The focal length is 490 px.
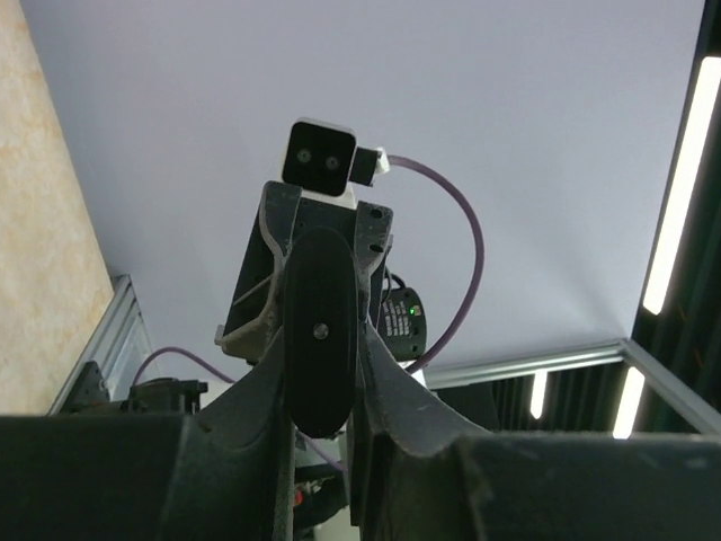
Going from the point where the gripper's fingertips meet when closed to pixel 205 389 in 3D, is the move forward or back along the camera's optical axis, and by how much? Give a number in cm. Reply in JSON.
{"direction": "forward", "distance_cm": 40.7}

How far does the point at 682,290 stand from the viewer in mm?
2497

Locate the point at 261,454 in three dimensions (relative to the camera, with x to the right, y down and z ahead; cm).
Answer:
(-1.5, 2.7, 7.0)

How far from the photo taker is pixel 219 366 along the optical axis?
89.5 centimetres

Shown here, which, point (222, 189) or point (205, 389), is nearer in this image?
point (205, 389)

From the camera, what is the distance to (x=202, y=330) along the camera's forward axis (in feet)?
2.80

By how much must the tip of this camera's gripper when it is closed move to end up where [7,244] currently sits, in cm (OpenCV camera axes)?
(-34.1, -4.6, 30.8)

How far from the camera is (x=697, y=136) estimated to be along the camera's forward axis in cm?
217.3

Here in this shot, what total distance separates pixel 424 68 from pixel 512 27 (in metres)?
0.14

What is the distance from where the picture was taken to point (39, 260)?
0.52 m

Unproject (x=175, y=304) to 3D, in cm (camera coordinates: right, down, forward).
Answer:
(-32.2, 6.0, 82.2)

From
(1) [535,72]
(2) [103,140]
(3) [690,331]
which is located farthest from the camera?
(3) [690,331]

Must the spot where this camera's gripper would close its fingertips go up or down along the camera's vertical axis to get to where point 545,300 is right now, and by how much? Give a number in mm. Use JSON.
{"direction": "down", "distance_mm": 37}

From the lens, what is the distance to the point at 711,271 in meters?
2.22

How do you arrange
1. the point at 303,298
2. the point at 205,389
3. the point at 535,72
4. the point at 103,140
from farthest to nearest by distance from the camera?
1. the point at 535,72
2. the point at 103,140
3. the point at 205,389
4. the point at 303,298

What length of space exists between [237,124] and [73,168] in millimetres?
232

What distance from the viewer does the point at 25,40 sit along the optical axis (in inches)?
21.32

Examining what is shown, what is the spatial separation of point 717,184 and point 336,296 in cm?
263.1

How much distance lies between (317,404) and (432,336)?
2.835 feet

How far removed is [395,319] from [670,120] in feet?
2.38

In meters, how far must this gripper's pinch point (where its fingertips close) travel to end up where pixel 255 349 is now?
0.08

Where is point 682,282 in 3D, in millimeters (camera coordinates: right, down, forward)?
(1582, 59, 2486)

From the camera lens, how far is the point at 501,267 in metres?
0.90

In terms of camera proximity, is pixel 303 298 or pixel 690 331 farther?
pixel 690 331

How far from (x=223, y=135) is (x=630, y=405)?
118.98 inches

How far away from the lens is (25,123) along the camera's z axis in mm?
521

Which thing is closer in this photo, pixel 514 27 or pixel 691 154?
pixel 514 27
